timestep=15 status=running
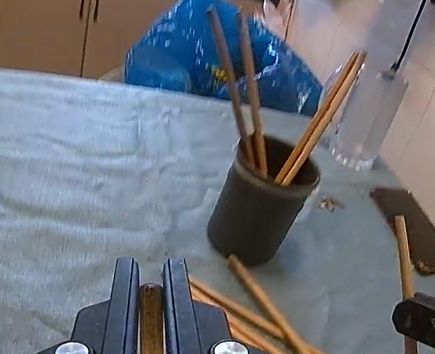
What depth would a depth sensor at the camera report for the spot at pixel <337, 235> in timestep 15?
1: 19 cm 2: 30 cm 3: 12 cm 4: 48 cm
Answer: 4
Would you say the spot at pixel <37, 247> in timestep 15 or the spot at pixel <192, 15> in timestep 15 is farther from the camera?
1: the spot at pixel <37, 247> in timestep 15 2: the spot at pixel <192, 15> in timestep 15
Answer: 2
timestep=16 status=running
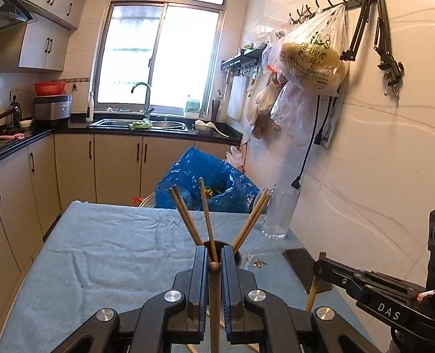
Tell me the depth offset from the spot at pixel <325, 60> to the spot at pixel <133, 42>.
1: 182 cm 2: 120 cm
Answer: 2
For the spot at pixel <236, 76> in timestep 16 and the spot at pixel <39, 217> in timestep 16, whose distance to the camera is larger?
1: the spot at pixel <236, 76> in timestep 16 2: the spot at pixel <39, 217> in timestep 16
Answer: 1
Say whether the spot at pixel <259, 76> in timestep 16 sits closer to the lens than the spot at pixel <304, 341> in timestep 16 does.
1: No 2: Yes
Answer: 1
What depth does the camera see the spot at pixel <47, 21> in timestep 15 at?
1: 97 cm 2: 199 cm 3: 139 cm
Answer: 3
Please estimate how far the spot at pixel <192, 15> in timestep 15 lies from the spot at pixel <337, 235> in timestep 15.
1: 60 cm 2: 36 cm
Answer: 1
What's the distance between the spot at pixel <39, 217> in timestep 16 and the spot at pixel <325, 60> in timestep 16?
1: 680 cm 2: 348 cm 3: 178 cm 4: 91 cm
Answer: 3
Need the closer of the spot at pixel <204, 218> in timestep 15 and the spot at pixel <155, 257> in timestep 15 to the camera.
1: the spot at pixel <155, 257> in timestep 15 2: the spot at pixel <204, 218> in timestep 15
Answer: 1
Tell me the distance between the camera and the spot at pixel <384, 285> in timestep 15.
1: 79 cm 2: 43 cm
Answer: 2
